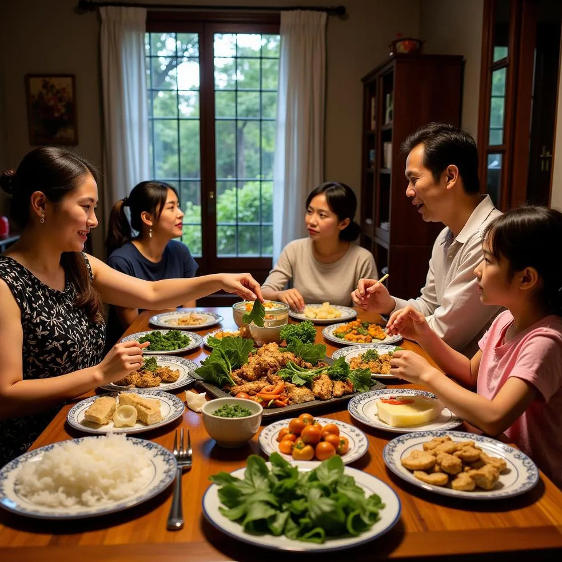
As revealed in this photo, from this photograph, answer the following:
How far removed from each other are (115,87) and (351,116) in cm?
206

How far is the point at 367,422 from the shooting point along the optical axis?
1360 mm

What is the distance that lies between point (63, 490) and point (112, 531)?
122 millimetres

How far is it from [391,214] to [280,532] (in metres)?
3.44

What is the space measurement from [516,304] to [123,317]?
5.75ft

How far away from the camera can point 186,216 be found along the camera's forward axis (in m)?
5.51

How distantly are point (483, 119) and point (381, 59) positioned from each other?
1858 mm

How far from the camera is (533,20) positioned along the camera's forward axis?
10.9 feet

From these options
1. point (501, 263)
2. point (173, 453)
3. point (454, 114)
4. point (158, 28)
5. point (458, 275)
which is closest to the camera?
point (173, 453)

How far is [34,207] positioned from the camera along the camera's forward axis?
173cm

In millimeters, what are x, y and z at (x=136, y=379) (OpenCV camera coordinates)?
(-392, 268, 1627)

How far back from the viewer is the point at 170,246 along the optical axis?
3.31 m

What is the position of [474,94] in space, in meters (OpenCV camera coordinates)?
(1.26, -1.21, 3.89)

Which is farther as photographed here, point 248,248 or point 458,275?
point 248,248

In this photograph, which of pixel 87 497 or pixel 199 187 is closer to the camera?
pixel 87 497

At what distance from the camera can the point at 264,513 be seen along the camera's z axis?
0.93m

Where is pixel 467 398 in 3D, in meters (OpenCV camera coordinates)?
(0.41, 0.26, 1.32)

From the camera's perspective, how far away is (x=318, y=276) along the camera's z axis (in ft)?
10.5

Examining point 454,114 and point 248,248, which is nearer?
point 454,114

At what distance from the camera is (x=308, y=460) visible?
46.3 inches

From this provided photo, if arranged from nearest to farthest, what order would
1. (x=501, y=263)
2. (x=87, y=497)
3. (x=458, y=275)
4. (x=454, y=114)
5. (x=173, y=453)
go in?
(x=87, y=497), (x=173, y=453), (x=501, y=263), (x=458, y=275), (x=454, y=114)

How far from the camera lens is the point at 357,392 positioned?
157 cm

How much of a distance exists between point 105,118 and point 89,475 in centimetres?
460
